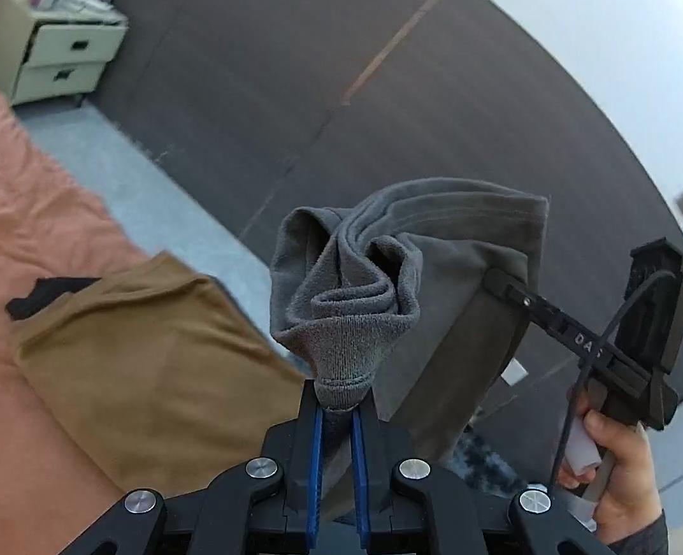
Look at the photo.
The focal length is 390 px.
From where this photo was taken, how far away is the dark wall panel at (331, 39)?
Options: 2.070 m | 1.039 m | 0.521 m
1.039 m
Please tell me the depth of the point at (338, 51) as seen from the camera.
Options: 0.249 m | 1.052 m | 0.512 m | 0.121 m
1.052 m
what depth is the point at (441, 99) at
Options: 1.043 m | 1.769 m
1.043 m
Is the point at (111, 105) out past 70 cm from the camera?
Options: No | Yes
Yes
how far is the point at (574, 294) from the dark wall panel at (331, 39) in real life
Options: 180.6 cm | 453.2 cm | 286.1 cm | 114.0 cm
114.0 cm
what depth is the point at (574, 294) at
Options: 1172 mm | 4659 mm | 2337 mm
1172 mm
